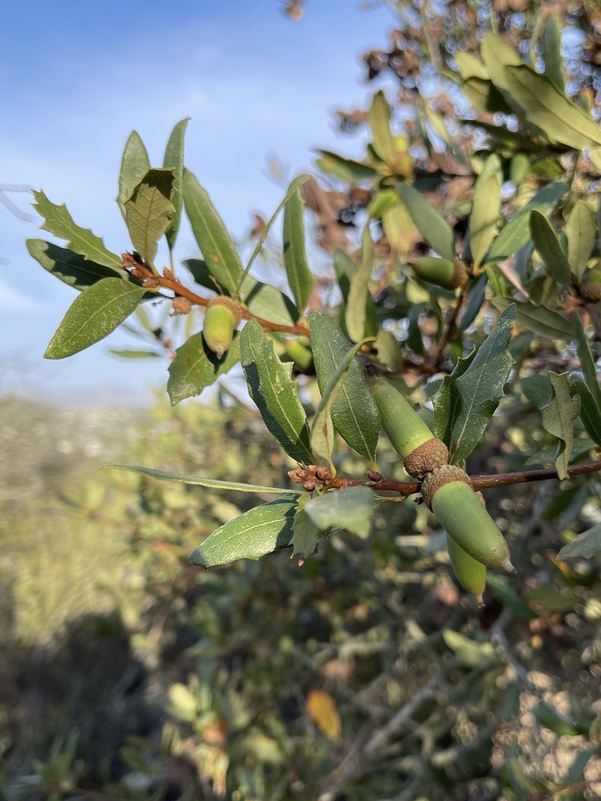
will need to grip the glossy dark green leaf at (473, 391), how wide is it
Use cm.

approximately 1.2 centimeters

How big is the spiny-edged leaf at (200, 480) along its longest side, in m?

approximately 0.039 meters

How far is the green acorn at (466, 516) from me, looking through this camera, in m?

approximately 0.128 meters

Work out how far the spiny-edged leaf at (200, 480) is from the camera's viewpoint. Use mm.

approximately 139 millimeters

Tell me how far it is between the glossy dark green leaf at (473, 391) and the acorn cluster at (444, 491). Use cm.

approximately 2.4 centimeters

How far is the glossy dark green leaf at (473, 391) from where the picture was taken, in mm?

approximately 146 millimeters

